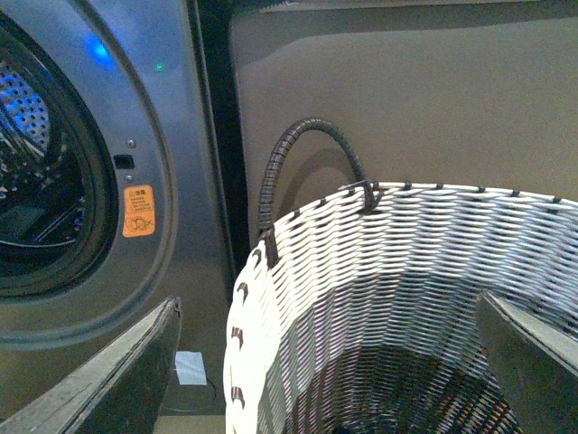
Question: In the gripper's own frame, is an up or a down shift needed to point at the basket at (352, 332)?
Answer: Move down.

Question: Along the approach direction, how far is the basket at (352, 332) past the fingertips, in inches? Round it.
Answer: Close to 10 inches.

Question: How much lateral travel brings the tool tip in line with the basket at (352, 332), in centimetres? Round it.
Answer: Close to 7 centimetres to the right.

